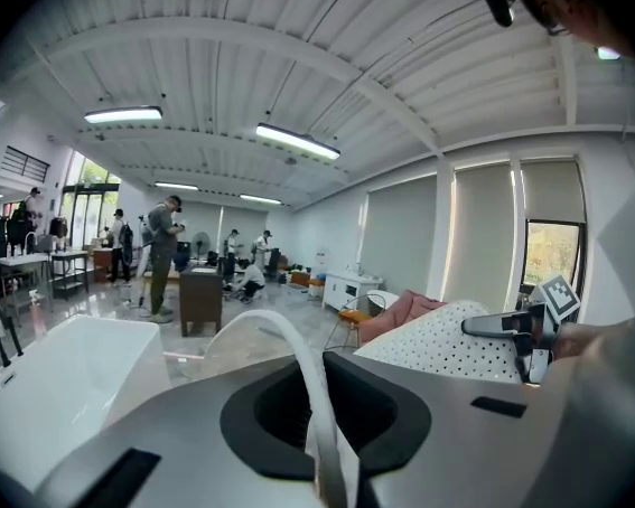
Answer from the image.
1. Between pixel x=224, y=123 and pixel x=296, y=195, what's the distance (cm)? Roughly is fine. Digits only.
310
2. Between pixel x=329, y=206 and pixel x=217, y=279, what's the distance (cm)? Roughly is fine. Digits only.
348
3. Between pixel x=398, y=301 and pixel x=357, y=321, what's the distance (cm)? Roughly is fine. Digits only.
47
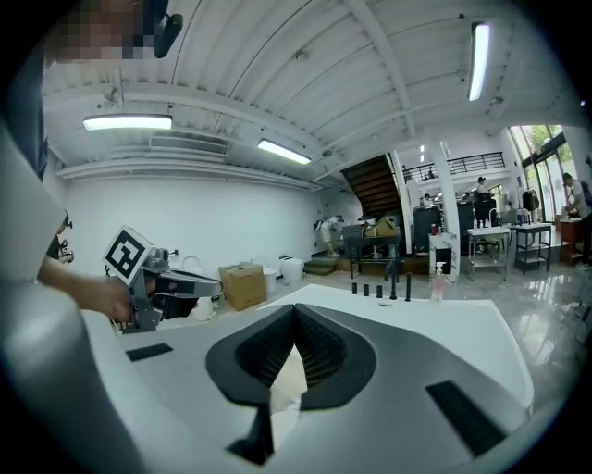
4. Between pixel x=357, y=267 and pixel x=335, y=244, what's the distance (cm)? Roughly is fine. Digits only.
113
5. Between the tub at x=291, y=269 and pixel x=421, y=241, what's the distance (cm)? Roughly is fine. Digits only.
305
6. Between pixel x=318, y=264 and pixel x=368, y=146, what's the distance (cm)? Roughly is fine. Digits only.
335
